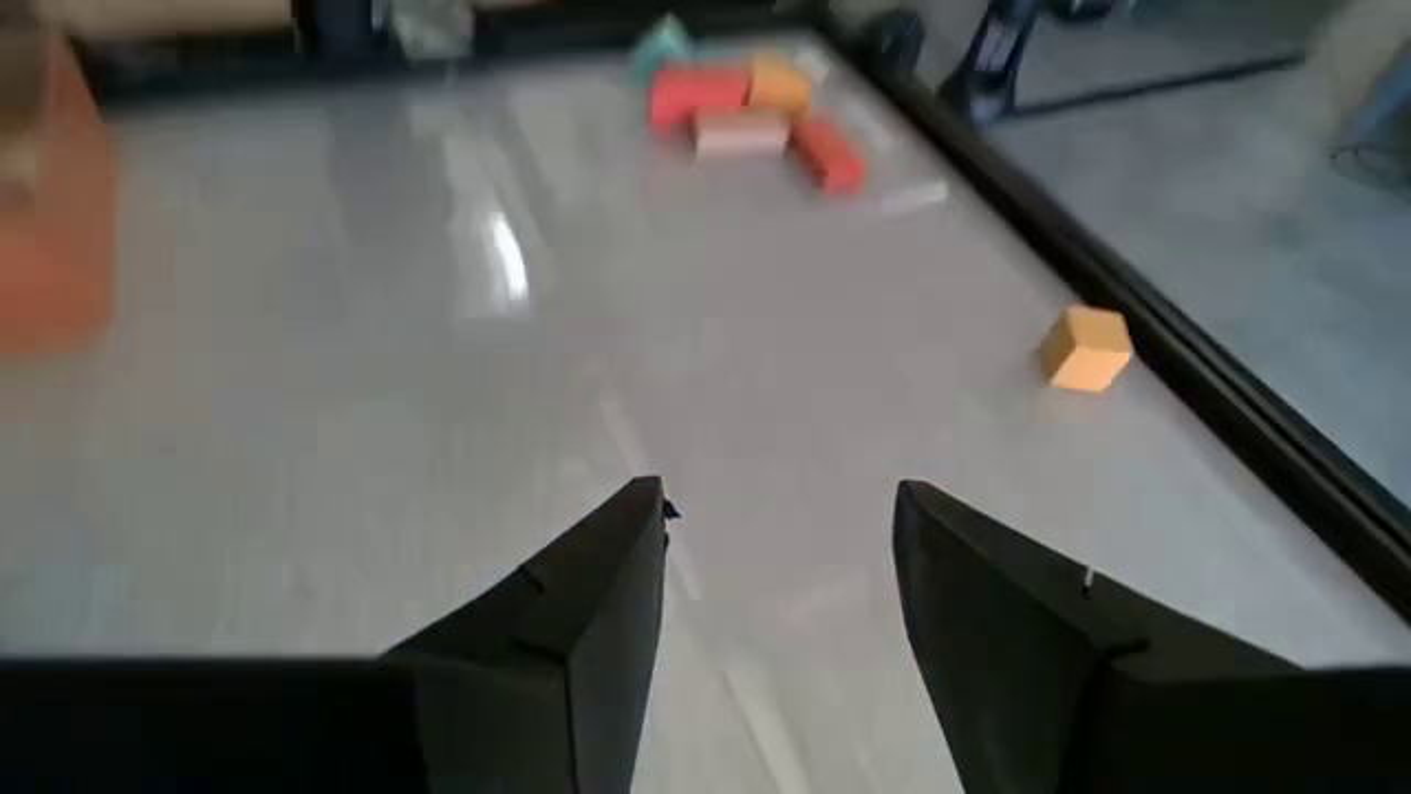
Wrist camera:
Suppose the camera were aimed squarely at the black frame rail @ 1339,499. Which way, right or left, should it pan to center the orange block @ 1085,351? Left
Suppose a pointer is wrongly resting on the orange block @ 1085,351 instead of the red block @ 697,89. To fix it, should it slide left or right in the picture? Left
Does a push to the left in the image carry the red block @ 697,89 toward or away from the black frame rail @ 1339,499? Away from
